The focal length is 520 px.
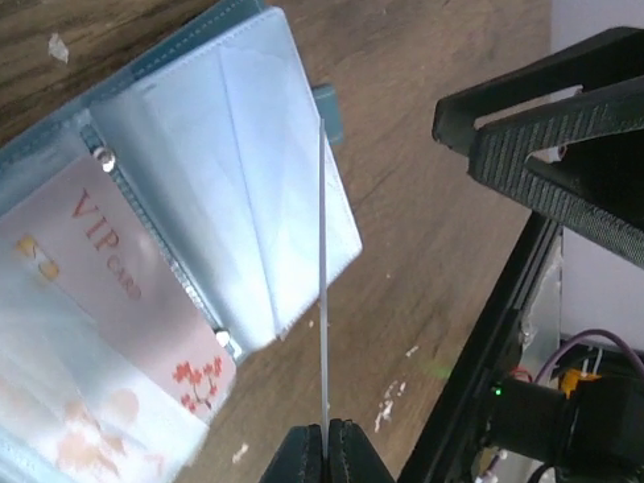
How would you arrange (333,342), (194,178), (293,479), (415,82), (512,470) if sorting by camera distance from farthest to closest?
(512,470)
(415,82)
(333,342)
(194,178)
(293,479)

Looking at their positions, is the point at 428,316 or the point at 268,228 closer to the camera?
the point at 268,228

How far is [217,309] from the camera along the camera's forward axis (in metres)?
0.163

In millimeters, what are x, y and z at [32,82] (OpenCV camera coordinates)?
(-67, -37, 120)

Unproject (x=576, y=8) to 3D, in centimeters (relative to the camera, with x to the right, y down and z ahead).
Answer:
(24.8, -22.7, 51.1)

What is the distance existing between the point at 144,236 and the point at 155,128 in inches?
1.10

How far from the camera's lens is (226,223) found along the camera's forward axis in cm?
15.6

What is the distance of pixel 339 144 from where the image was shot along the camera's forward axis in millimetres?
228

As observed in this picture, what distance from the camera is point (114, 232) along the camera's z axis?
0.414 feet

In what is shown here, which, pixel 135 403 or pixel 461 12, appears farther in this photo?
pixel 461 12

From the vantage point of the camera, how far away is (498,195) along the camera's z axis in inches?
16.90

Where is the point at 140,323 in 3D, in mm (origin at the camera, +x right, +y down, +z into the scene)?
(-48, 22, 135)

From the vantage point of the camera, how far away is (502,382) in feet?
1.464

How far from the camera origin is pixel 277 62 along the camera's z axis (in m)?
0.158

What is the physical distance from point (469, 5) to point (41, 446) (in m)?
0.322

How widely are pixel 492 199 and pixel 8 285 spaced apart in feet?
1.226

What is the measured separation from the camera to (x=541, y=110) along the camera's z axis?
0.474ft

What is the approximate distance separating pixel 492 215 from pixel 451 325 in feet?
0.336

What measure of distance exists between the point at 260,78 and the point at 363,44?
0.094 metres

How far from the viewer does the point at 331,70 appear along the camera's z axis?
216 mm

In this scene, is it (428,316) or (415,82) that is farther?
(428,316)

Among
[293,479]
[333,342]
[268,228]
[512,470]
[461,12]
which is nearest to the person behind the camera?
[293,479]

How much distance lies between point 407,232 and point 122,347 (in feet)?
0.636
